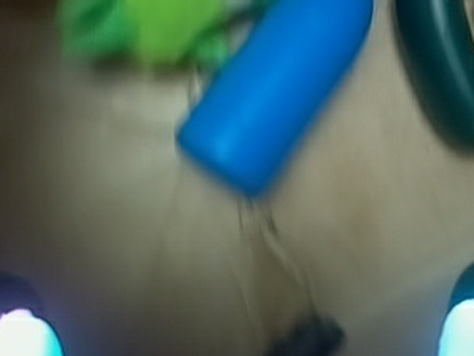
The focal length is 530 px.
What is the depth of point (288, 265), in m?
0.18
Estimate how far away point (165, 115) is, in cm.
18.6
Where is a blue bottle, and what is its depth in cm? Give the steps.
Position in the image: (265, 99)
Endpoints: (265, 15), (346, 73)
Size in pixels = √((346 − 265)² + (73 − 15)²) = 100 px
True size ≈ 3.1 cm
Depth = focal length × true size ÷ size in pixels = 530 × 3.1 ÷ 100 = 16.4 cm
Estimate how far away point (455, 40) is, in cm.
17.4
